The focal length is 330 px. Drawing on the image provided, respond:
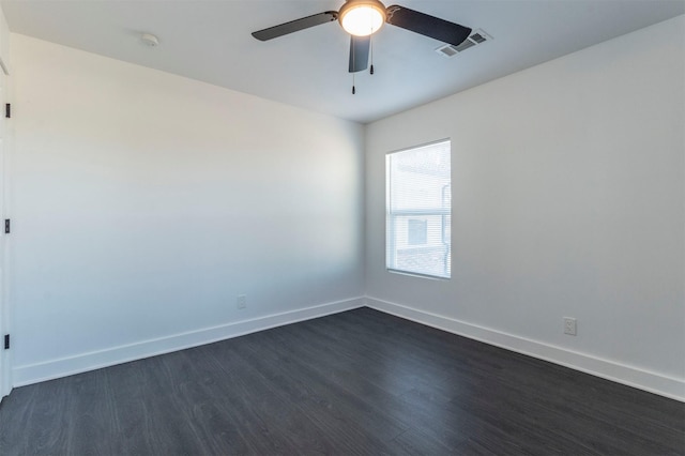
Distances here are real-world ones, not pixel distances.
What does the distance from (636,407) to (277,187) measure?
11.5 feet

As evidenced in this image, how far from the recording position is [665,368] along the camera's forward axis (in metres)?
2.26

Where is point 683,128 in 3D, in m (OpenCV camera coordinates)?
(2.27, -0.66, 2.18)

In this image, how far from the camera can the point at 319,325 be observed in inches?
148

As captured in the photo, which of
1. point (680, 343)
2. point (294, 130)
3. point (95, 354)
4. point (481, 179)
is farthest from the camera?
point (294, 130)

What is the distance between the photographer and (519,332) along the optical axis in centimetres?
301

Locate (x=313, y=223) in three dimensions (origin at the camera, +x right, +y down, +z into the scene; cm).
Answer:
(-37, -6, 408)

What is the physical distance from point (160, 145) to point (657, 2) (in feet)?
12.6

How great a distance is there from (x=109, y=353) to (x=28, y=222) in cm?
121

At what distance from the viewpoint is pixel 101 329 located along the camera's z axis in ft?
8.96

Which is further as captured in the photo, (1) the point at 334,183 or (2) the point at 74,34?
(1) the point at 334,183

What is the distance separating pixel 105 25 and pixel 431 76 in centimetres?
262

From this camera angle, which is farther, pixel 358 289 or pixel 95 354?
pixel 358 289

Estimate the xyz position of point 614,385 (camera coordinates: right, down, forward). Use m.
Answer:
(1.98, 1.15, 2.38)

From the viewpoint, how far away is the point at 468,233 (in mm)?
3416

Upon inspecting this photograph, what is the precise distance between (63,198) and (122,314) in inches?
41.3

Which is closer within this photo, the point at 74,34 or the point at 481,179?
the point at 74,34

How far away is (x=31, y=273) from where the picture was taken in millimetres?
2469

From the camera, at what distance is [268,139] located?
12.1 ft

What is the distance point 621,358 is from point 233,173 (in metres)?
3.71

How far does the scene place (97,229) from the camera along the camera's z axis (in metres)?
2.72

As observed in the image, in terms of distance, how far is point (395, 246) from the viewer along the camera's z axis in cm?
432

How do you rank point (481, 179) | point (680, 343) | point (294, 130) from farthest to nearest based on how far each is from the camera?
1. point (294, 130)
2. point (481, 179)
3. point (680, 343)
